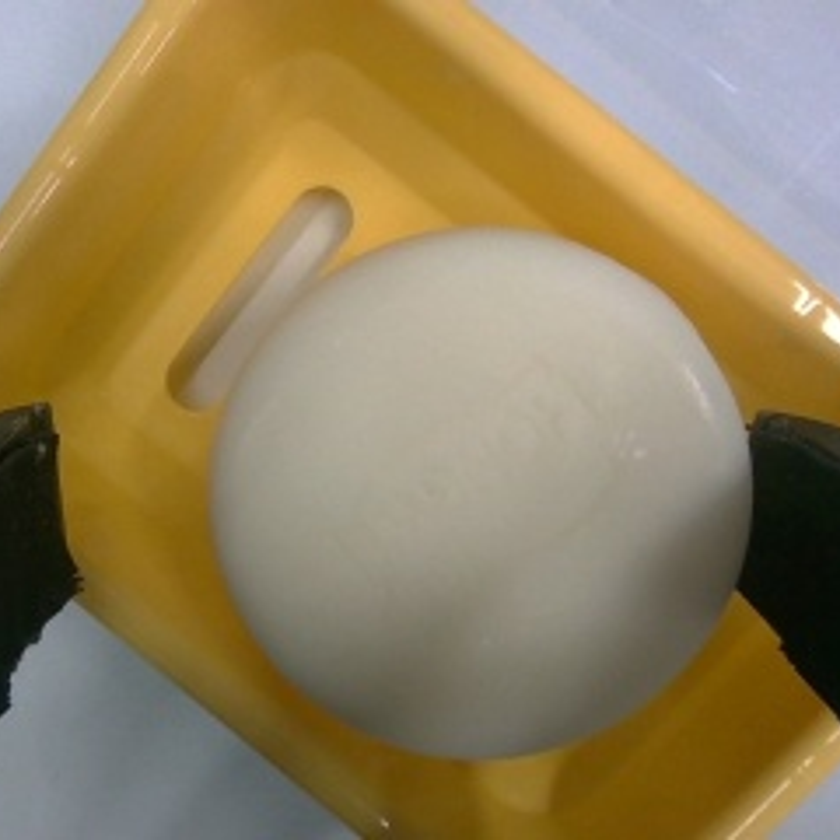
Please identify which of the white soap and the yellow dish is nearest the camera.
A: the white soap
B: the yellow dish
A
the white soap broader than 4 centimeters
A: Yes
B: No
A
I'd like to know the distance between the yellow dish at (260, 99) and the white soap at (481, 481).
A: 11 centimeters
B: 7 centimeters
B
